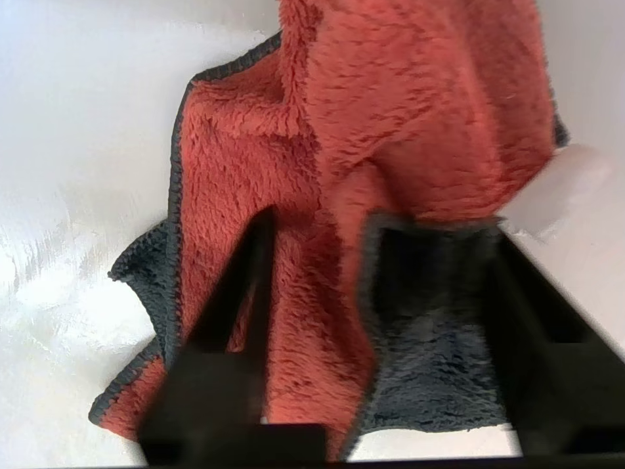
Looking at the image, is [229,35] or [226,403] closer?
[226,403]

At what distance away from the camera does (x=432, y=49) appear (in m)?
0.084

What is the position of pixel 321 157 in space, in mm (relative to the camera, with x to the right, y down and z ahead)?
(2, -19, 105)

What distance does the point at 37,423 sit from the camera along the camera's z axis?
0.180 metres

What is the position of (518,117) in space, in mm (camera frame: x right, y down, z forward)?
(46, -26, 92)

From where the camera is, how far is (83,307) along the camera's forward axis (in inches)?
6.18

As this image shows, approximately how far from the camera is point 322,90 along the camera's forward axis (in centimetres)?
9.5

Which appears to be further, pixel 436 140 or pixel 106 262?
pixel 106 262

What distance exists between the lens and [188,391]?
0.071m

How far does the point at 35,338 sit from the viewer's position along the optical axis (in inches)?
6.45

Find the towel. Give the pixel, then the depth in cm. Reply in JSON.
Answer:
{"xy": [379, 115], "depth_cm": 9.3}

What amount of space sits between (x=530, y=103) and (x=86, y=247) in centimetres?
14.1

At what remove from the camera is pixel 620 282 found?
13.9 centimetres

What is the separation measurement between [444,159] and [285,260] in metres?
0.053

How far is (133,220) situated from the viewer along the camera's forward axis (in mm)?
143

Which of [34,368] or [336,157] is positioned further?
[34,368]

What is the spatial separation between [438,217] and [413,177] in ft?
0.036

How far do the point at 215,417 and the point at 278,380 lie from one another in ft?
0.204
